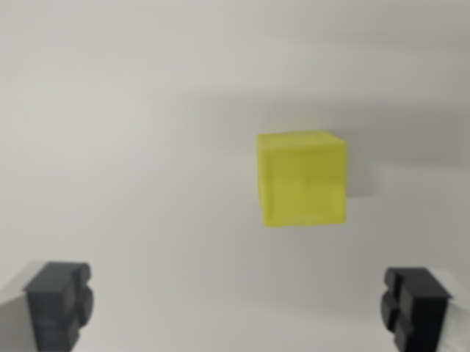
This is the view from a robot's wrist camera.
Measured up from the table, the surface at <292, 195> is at 5.0 centimeters.
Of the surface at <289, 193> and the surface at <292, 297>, the surface at <289, 193> is higher.
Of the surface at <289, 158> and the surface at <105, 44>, the surface at <105, 44> is lower.
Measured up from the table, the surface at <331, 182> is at 4.9 centimeters.
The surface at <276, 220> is 5.1 centimeters above the table.
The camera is 28.5 centimeters above the table.
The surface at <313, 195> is 5.0 centimeters above the table.
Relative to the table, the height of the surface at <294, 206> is 5.0 centimeters.
